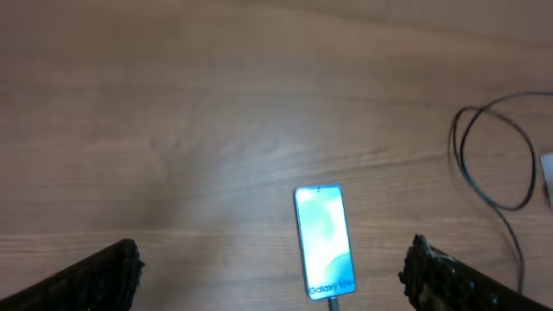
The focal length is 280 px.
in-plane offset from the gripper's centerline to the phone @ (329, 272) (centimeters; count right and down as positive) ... [7.7, 26.1]
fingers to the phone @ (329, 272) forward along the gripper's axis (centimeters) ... 22.2
